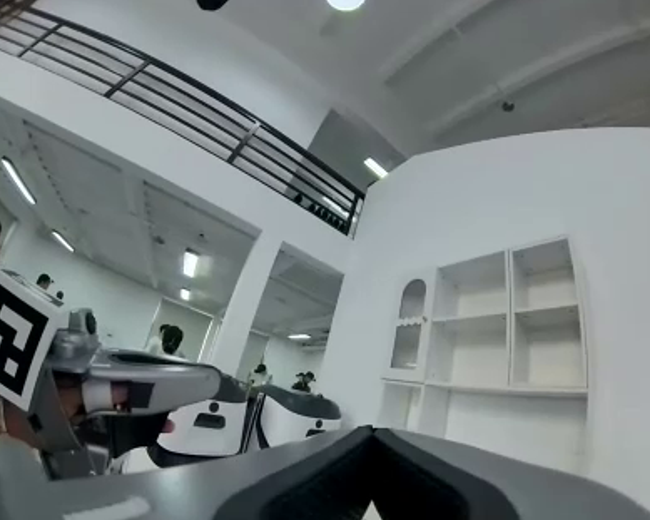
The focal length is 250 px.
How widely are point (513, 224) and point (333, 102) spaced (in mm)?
3291

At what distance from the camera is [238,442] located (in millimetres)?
1142

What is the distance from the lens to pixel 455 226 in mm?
1620

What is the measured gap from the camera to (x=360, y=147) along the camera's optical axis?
4.08 meters

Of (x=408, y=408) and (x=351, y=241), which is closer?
(x=408, y=408)

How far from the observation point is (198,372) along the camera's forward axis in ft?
0.59

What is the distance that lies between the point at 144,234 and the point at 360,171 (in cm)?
359.4

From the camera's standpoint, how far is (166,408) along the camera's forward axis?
154mm

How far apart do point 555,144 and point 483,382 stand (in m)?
1.57

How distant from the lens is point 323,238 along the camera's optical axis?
104.15 inches

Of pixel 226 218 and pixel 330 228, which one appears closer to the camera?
pixel 226 218

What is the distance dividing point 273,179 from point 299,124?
1.06 meters

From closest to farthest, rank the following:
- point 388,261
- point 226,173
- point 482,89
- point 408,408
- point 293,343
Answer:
1. point 408,408
2. point 388,261
3. point 226,173
4. point 482,89
5. point 293,343

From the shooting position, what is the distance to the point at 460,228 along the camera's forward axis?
157.4 centimetres

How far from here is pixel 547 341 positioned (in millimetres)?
793

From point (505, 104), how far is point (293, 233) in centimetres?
382.7

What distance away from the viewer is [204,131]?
8.188 feet

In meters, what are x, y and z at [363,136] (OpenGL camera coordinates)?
(0.552, 1.973, -3.870)

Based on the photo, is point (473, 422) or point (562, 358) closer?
point (562, 358)

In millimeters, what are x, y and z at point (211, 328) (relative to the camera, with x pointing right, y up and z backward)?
(-3038, -1707, -6367)

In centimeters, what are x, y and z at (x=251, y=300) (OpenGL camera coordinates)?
(-62.8, -32.7, -212.4)

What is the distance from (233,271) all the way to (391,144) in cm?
312.6

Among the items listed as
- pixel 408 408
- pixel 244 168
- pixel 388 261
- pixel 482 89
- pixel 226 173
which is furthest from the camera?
pixel 482 89
